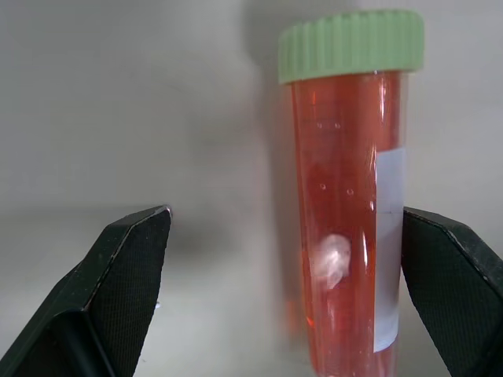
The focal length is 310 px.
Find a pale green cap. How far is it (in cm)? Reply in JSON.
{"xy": [357, 42], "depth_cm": 6.6}
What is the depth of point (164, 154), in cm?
9.7
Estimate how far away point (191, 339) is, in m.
0.114
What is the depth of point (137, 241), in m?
0.075
